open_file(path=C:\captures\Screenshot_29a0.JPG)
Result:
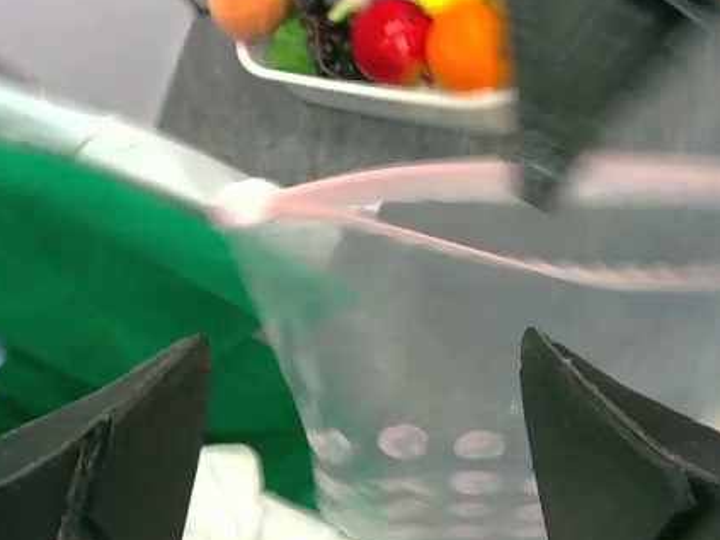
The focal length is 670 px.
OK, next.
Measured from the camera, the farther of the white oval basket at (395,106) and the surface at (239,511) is the white oval basket at (395,106).
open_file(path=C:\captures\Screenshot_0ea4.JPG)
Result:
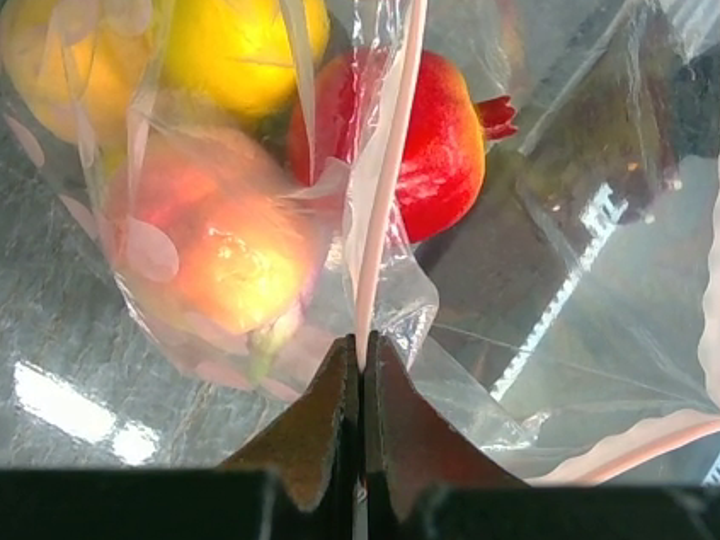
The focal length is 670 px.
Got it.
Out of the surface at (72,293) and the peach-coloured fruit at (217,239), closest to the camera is the peach-coloured fruit at (217,239).
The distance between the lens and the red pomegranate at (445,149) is 23.4 centimetres.
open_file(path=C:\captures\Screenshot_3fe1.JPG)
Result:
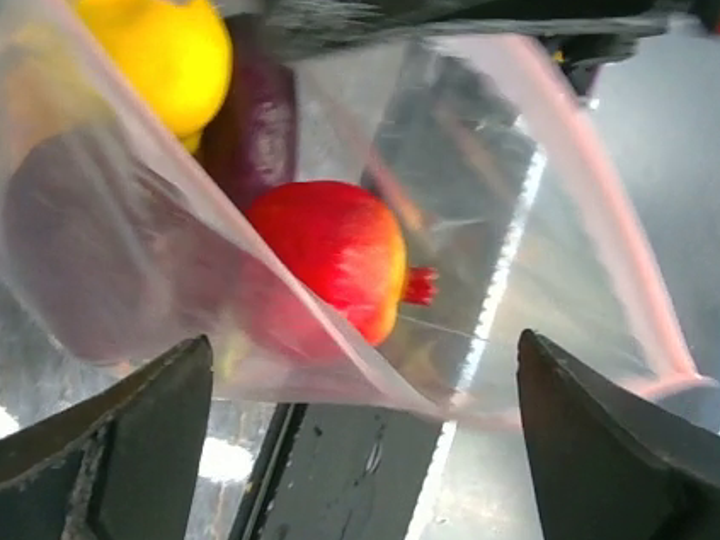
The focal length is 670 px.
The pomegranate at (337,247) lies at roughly 24.8 centimetres from the camera.
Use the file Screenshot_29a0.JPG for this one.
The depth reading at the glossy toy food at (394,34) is 55.7 centimetres.
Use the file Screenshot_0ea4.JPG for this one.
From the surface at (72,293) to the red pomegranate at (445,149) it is 22.0 centimetres.
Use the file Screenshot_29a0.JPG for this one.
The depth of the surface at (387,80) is 58.2 centimetres.
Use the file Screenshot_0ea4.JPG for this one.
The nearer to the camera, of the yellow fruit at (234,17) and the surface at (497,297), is the yellow fruit at (234,17).
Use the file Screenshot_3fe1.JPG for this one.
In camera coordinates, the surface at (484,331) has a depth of 51.1 centimetres.
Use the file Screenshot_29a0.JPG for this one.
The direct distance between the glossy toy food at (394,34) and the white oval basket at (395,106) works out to 7.8 centimetres.
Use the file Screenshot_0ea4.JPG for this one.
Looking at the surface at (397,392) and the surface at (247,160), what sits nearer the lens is the surface at (397,392).
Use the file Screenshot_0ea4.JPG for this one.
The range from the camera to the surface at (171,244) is 23.7 centimetres.
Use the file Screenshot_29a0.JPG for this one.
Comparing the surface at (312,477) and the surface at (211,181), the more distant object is the surface at (312,477).
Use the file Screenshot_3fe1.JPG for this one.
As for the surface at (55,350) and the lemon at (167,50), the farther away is the surface at (55,350).
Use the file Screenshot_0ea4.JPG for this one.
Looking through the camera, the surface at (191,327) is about 25.4 centimetres away.
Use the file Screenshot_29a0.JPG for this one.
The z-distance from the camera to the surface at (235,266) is 31.6 centimetres.
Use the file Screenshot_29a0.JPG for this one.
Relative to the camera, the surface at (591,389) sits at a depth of 11.0 centimetres.
